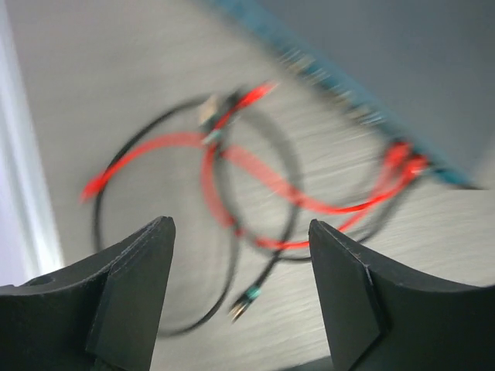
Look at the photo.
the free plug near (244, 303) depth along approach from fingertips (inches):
2
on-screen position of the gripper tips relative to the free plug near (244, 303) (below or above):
above
